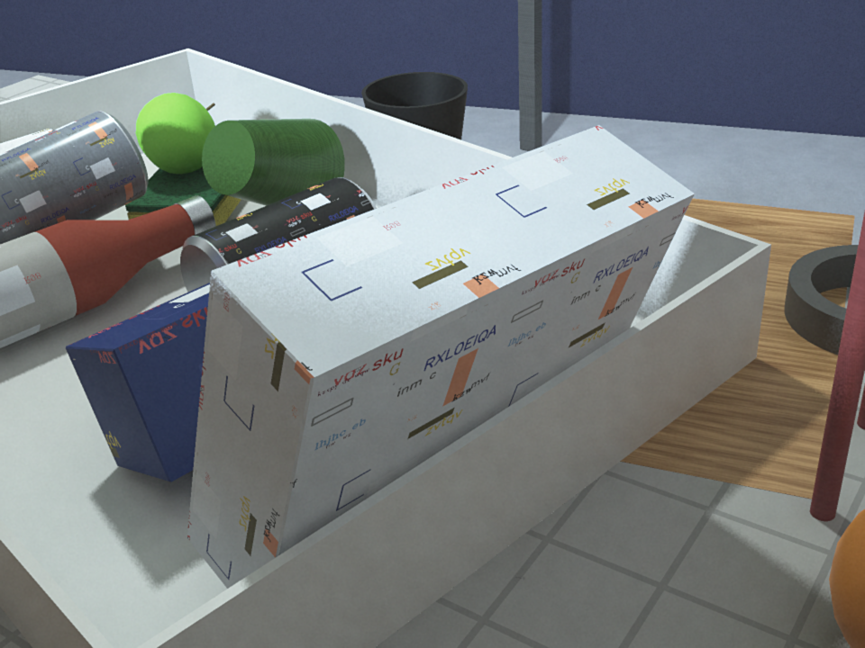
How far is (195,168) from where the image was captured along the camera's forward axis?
79.9 cm

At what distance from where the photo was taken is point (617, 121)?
3110 mm

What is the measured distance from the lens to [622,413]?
513mm

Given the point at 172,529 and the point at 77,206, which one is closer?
the point at 172,529

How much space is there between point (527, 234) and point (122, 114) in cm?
62.6

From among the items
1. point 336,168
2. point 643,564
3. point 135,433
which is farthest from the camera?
point 336,168

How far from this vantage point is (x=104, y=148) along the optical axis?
2.272 feet

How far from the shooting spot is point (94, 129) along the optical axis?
0.697 m

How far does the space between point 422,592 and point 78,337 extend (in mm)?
327

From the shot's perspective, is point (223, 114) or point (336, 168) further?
point (223, 114)

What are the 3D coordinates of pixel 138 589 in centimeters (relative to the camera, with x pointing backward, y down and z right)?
(-46.8, 12.2, -13.4)

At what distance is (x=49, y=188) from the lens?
2.207 feet

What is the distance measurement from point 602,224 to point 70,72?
149.08 inches

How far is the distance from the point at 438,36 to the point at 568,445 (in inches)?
113.51

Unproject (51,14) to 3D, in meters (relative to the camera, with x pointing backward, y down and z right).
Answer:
(-3.704, -1.120, -1.377)

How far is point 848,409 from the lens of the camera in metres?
0.449

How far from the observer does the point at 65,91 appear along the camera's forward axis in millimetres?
873

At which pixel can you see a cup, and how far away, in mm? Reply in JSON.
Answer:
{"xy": [270, 157], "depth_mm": 715}
